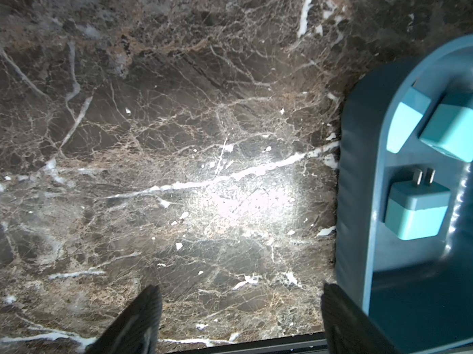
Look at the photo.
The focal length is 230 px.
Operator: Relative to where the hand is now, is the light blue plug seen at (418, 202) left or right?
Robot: right
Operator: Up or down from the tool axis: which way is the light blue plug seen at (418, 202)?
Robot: down
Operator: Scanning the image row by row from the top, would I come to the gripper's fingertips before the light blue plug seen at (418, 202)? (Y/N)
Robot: N
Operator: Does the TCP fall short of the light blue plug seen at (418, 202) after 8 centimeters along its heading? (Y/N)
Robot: Y
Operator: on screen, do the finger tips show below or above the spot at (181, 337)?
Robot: above
